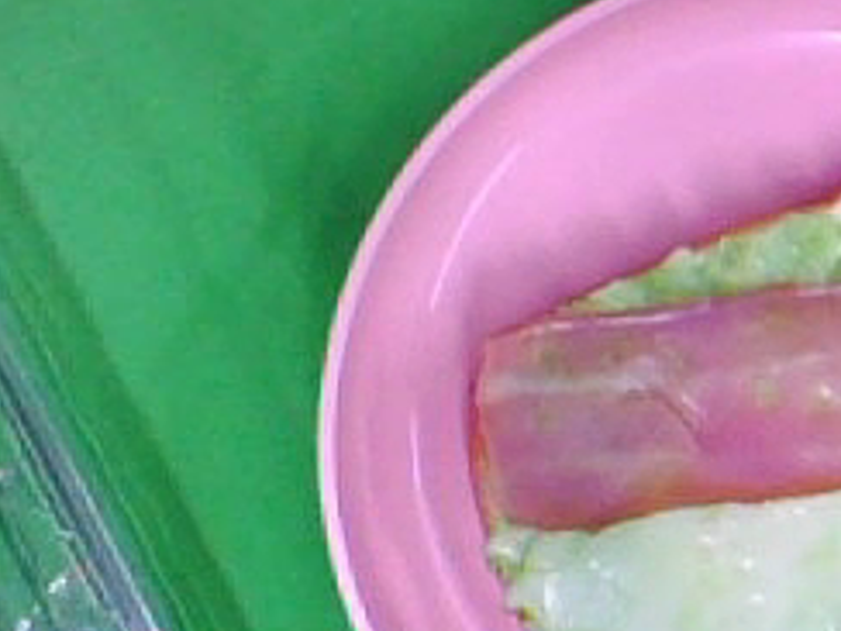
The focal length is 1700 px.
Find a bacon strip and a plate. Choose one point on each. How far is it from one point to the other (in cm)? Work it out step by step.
Bacon strip: pixel (763, 394), depth ≈ 34.9 cm
Plate: pixel (718, 94), depth ≈ 36.9 cm
Offset in the image plane ≈ 6.4 cm
Depth offset = 36.9 − 34.9 = 2.0 cm
Total distance = √(offset in the image plane² + depth offset²) = √(6.4² + 2.0²) = 6.7 cm
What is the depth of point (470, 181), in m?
0.359
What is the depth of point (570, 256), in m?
0.373
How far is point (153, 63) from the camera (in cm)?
37.8
